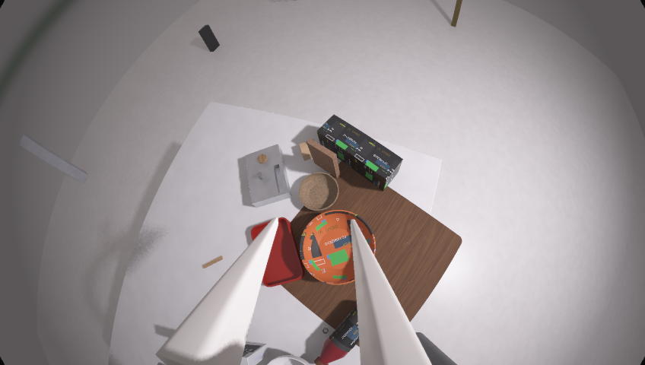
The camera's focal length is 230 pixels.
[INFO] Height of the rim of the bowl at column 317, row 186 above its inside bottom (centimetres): 2cm
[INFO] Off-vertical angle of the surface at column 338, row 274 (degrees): 43°
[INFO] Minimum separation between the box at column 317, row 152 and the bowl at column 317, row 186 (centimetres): 1cm
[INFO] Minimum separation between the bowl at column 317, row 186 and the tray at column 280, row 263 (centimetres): 5cm
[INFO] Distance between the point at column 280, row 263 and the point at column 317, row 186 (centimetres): 21cm
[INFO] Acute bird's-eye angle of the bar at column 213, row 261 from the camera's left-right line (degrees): 28°
